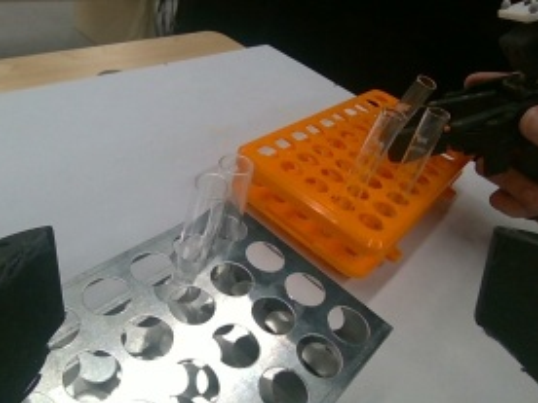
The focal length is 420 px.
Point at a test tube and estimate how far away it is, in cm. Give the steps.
Pixel: (207, 199)
Edges: (182, 282), (217, 174)
Apparent size = √((217 − 182)² + (282 − 174)²) = 114 px
Actual size ≈ 4.7 cm
Distance from the camera = focal length × actual size / apparent size = 420 × 4.7 / 114 = 17.3 cm
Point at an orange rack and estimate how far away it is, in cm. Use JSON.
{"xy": [349, 220], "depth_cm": 27.1}
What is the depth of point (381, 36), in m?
1.086
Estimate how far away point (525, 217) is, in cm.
33.2
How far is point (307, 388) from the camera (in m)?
0.152
